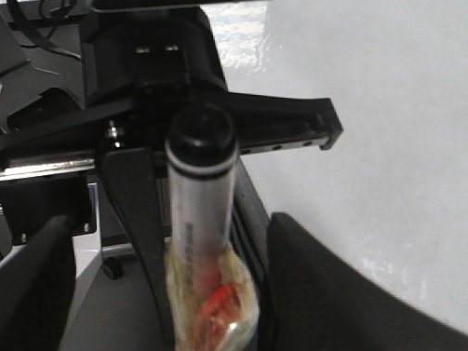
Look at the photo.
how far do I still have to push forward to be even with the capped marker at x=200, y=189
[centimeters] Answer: 0.7 cm
